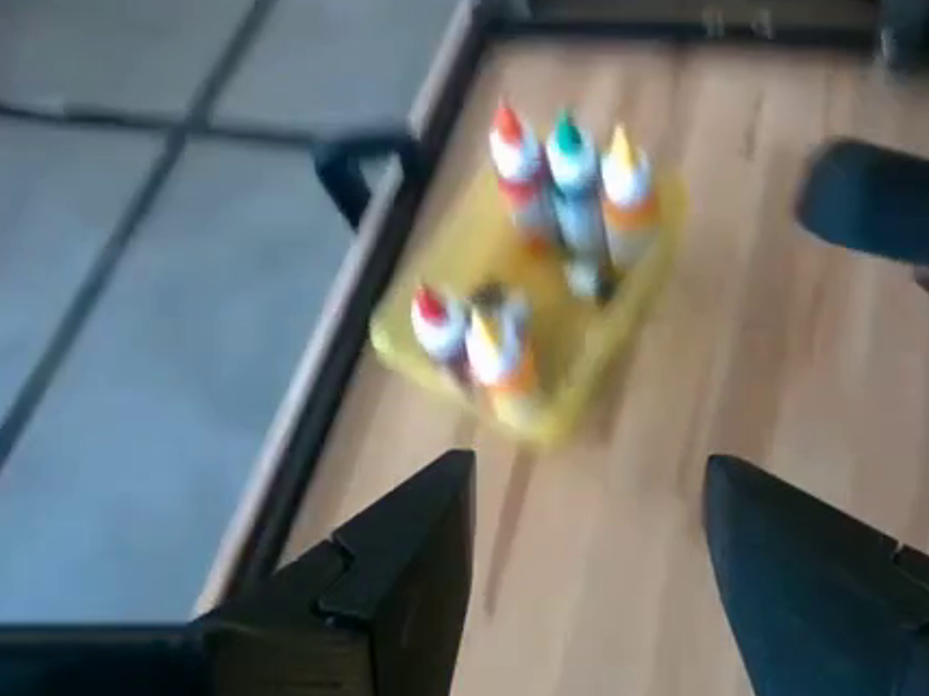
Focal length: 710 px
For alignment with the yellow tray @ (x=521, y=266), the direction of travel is left.
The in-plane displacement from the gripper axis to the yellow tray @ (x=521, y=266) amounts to 2 centimetres to the left and 5 centimetres down.
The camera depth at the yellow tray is 50 centimetres.
